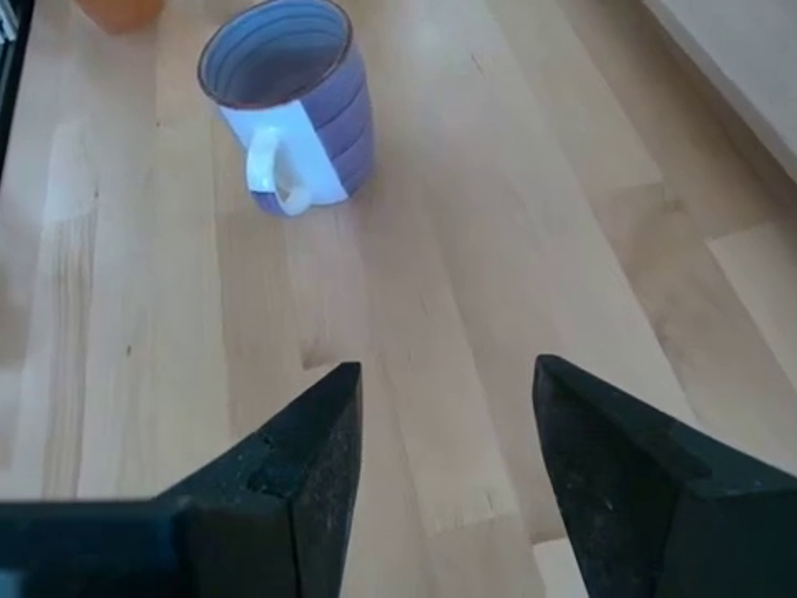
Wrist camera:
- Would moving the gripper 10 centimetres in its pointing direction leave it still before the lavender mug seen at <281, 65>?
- Yes
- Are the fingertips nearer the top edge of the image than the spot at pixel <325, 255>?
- No.
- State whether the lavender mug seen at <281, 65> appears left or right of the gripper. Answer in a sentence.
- With respect to the fingers, the lavender mug seen at <281, 65> is located on the left.
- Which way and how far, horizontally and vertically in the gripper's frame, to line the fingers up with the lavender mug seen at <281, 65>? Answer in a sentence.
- To line the gripper up with the lavender mug seen at <281, 65> in its own frame, it should move 7.5 centimetres left and 7.3 centimetres up.
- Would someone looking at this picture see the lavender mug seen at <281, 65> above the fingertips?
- Yes.
